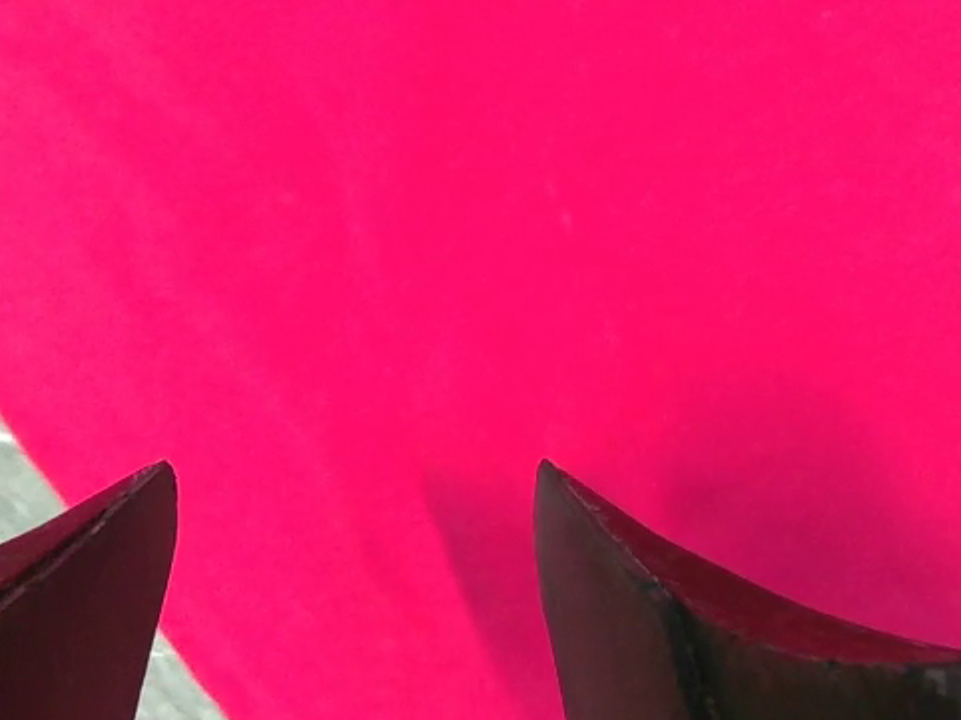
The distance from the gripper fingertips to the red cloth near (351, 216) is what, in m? 0.071m
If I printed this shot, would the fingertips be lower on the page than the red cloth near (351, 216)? yes
